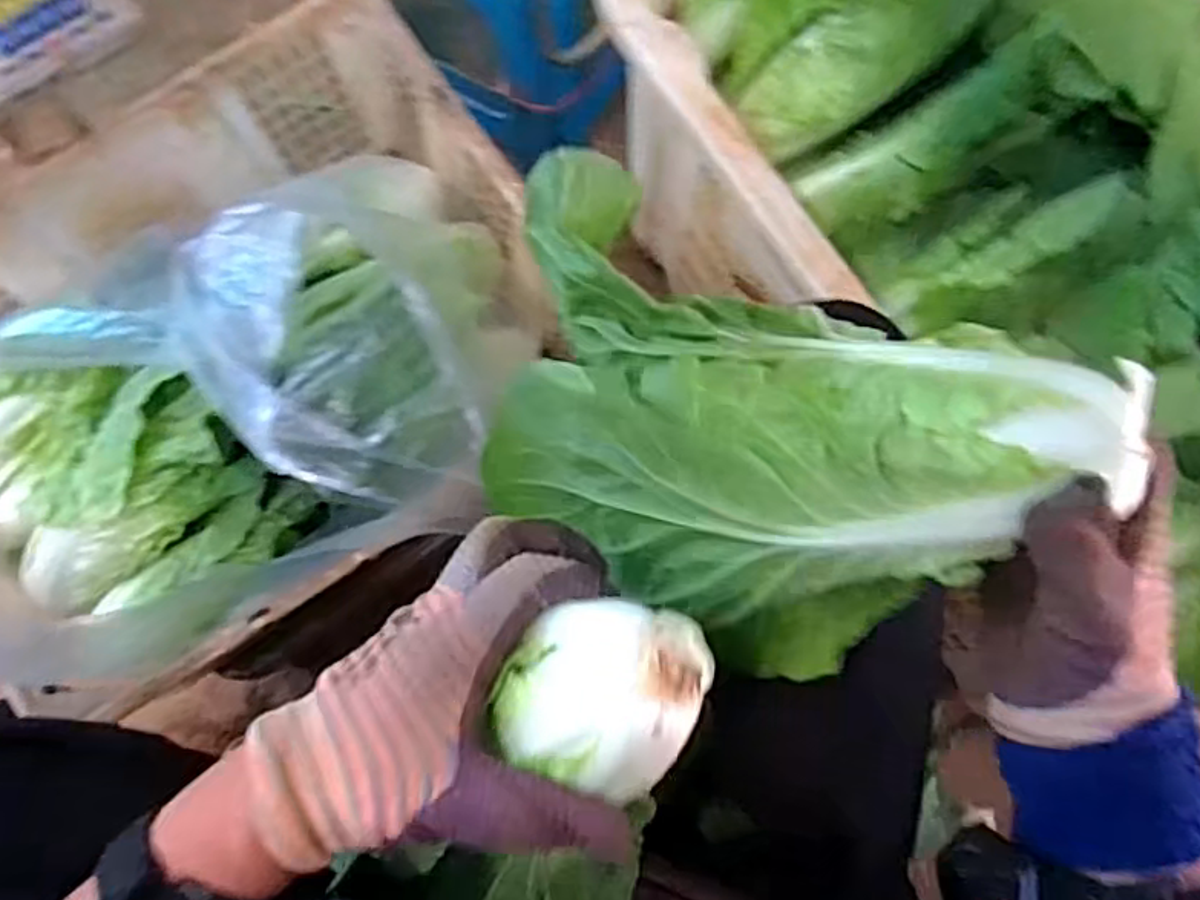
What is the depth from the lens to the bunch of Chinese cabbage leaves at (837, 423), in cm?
35.1
